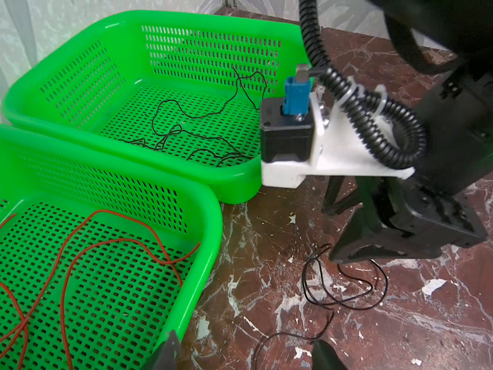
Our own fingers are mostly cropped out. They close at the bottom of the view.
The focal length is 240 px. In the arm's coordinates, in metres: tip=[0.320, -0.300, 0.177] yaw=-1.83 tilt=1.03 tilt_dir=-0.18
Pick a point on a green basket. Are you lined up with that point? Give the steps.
Green basket: at (0, 170)
Spot straight below the gripper: (263, 368)
Gap right in the image: about -0.338 m
Gap up in the image: about 0.218 m
Image right, in the arm's axes = (cos(yaw), sin(yaw)) = (cos(-1.83), sin(-1.83)) = (-0.256, -0.967)
Image up, in the arm's axes = (-sin(yaw), cos(yaw)) = (0.967, -0.256)
Move = gap right * image right + gap up * image up = -0.338 * (-0.256, -0.967) + 0.218 * (0.967, -0.256) = (0.297, 0.271) m
New position = tip + move = (0.320, -0.300) + (0.297, 0.271) = (0.617, -0.029) m
Distance to move = sqrt(0.297^2 + 0.271^2) = 0.402 m
Lined up (within 0.02 m)? 0.402 >= 0.02, so no
